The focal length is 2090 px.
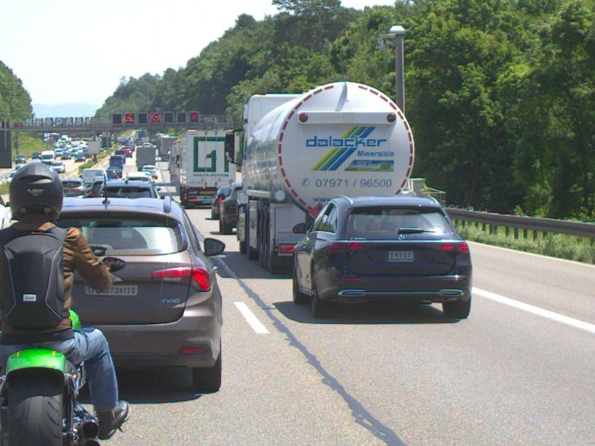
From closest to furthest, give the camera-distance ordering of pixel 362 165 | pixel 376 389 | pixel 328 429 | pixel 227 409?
pixel 328 429, pixel 227 409, pixel 376 389, pixel 362 165

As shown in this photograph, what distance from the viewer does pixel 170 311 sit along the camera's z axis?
48.8ft

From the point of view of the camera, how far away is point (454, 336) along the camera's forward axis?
74.2ft

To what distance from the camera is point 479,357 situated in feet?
64.0

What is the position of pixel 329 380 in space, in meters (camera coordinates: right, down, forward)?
(0.26, 1.27, 16.98)

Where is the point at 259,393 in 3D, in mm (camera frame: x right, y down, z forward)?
(-295, 1297, 15991)

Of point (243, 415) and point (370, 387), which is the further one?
point (370, 387)

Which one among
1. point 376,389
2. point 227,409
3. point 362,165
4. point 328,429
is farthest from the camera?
point 362,165

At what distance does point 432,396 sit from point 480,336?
6.26 m

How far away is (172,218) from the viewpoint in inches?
598

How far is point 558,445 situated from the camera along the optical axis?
12.8 m

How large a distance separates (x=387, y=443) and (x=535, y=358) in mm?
6851

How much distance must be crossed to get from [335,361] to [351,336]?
9.91 feet

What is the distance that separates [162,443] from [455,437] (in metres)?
1.88

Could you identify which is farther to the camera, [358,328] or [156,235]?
[358,328]

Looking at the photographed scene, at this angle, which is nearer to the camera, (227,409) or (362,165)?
(227,409)

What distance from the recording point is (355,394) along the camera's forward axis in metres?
15.9

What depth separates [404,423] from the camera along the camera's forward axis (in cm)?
1399

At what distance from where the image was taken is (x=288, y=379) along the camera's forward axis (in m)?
17.1

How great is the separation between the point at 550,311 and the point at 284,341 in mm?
6157

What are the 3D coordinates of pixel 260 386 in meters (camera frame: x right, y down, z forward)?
(-0.30, 1.30, 16.71)

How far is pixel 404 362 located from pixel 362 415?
4428 mm

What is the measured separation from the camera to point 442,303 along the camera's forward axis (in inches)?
979
